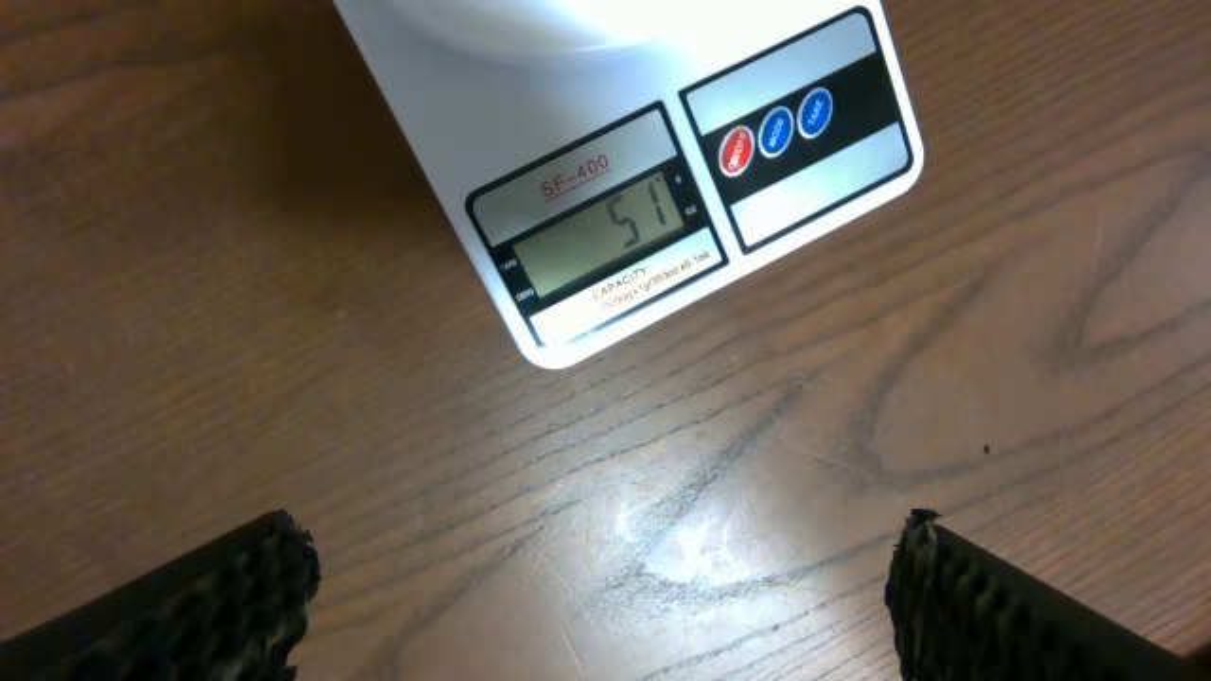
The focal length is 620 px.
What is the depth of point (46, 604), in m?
0.197
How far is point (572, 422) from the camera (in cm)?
21.6
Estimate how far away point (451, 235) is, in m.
0.203
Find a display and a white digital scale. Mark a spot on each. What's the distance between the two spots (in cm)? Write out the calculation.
Display: pixel (602, 233), depth ≈ 19.1 cm
White digital scale: pixel (646, 152), depth ≈ 18.7 cm
Offset in the image plane ≈ 2.8 cm
Depth offset = 19.1 - 18.7 = 0.4 cm
Total distance = √(offset in the image plane² + depth offset²) = √(2.8² + 0.4²) = 2.8 cm
